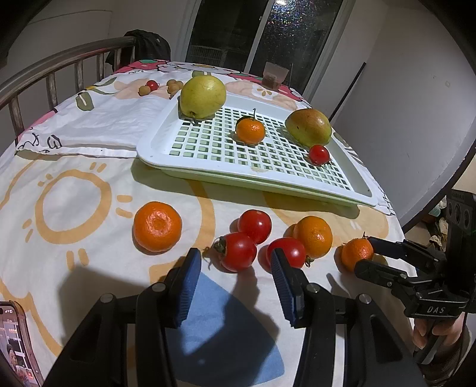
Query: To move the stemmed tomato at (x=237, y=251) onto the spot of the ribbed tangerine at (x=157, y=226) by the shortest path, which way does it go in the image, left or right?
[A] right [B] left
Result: B
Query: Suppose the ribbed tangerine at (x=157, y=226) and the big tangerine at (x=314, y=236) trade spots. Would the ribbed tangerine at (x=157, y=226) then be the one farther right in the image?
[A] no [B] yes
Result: B
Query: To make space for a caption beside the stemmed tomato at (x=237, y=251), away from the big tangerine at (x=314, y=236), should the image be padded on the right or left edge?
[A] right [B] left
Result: B
